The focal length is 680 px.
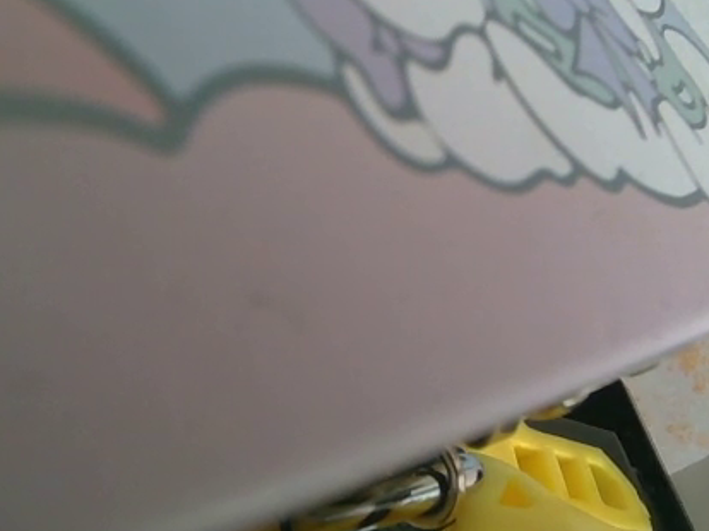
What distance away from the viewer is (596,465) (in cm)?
15.1

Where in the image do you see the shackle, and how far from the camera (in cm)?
(418, 492), 7.7 cm

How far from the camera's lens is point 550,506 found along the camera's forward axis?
0.08 meters

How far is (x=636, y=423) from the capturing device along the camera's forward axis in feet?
0.60

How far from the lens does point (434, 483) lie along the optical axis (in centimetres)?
7.7

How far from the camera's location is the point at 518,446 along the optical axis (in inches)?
5.48

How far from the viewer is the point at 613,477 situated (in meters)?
0.15

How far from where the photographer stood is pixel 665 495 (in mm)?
170

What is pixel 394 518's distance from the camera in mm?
76
